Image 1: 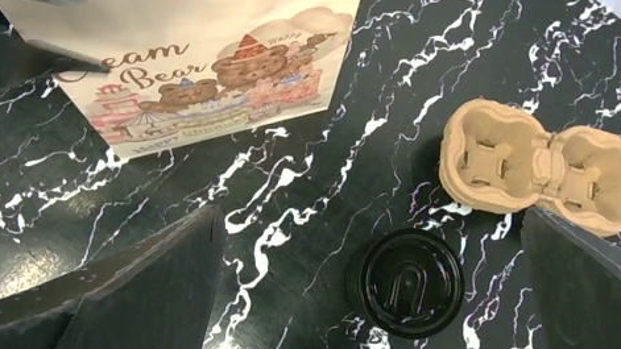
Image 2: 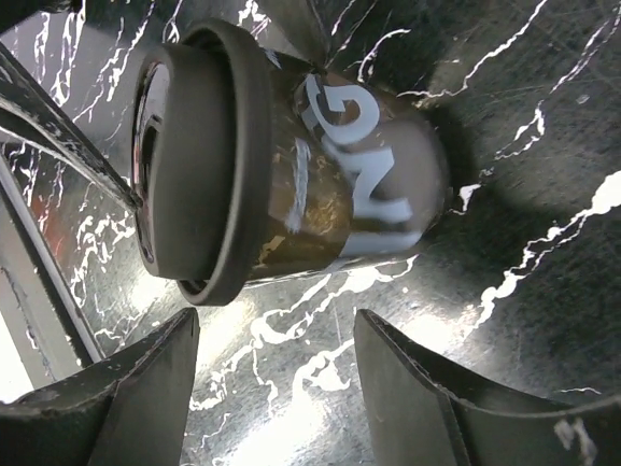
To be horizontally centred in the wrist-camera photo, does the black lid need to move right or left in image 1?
Left.
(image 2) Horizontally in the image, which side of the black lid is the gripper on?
Right.
